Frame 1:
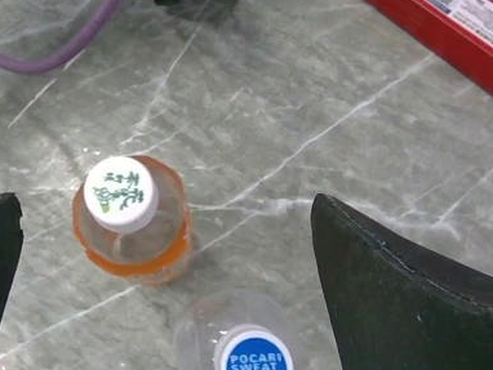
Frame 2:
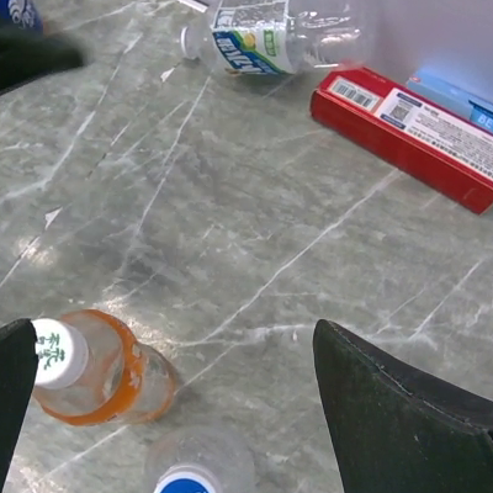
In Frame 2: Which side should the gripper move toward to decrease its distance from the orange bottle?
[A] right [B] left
[B]
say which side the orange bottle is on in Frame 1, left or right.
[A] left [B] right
[A]
